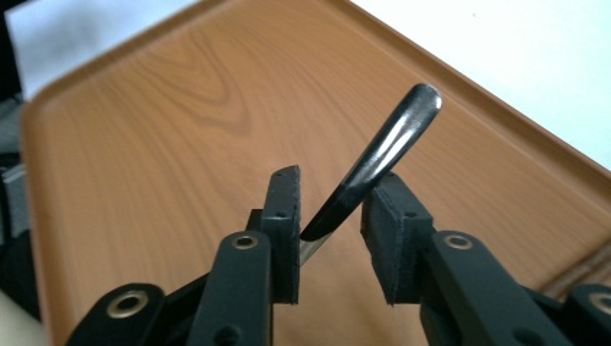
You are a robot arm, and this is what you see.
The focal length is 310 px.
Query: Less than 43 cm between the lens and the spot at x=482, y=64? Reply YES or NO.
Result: YES.
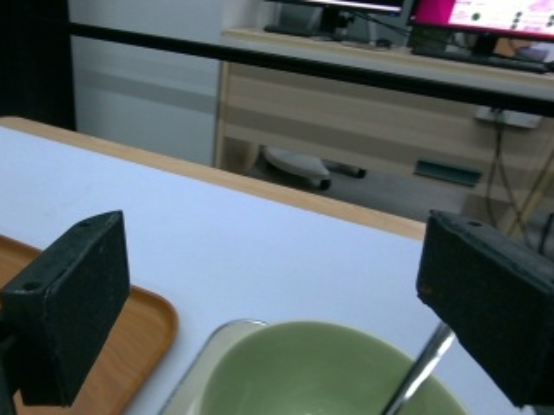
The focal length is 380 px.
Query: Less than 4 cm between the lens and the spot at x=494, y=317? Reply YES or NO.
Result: NO.
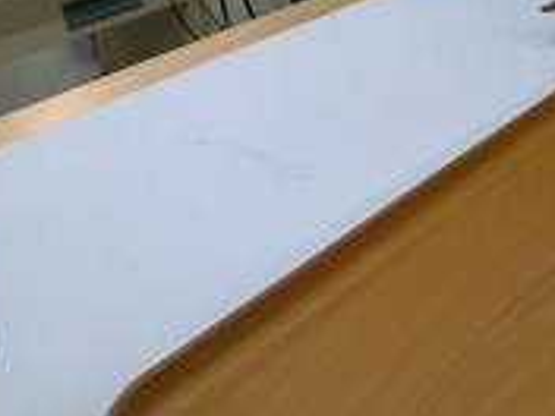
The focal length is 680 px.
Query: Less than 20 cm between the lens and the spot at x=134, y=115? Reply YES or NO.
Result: NO.
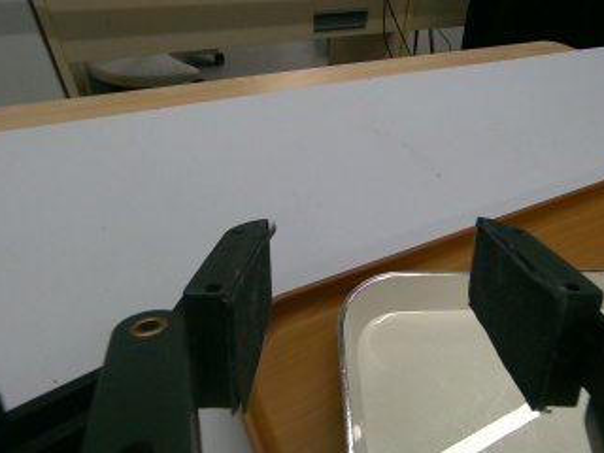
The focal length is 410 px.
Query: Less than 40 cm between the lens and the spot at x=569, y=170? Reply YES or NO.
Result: YES.
